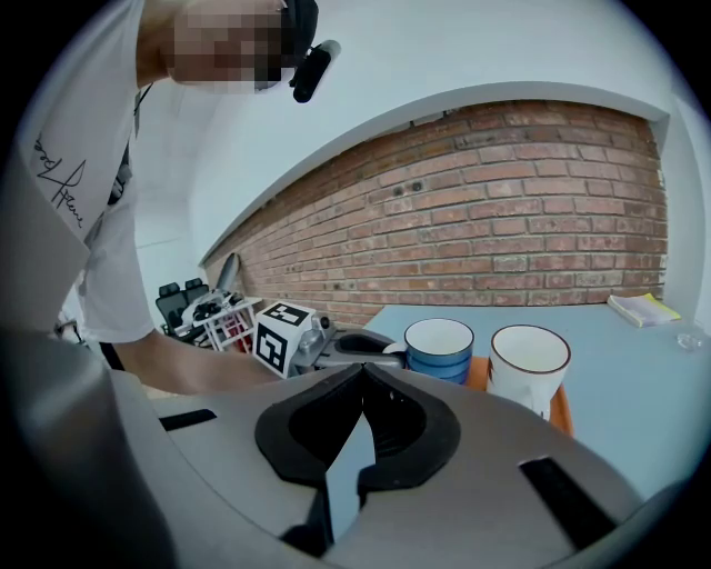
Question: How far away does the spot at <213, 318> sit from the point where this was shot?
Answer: 102.9 centimeters

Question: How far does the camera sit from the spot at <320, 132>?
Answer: 49.2 centimeters

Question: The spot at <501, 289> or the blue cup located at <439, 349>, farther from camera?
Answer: The spot at <501, 289>

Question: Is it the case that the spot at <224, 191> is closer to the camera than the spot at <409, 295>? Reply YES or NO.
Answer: NO

